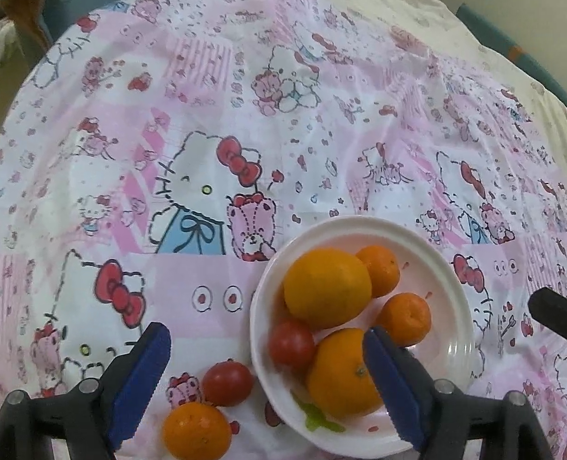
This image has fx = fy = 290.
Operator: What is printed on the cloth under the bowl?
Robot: It has a pattern of cartoon cat faces, bows and flowers.
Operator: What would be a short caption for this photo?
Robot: Gripper reaching over a bowl of fruit
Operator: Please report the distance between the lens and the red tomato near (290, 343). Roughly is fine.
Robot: From the viewpoint of this photo, the red tomato near (290, 343) is 17 cm away.
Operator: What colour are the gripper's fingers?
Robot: Black or dark grey
